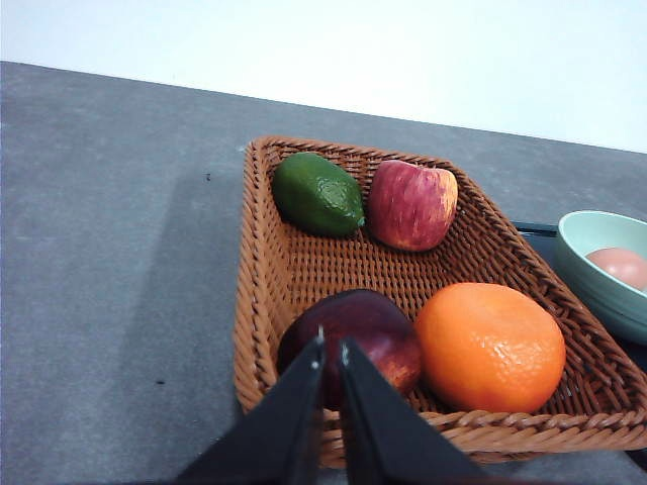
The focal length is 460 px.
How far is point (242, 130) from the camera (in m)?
0.574
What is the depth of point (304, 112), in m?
0.691
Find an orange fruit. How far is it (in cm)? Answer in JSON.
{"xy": [490, 348], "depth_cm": 21.8}
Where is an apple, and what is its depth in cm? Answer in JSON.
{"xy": [412, 205], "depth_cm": 34.0}
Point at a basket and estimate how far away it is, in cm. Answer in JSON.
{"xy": [257, 302], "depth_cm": 21.6}
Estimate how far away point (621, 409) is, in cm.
21.7
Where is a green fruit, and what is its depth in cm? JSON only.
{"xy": [317, 192], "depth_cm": 34.8}
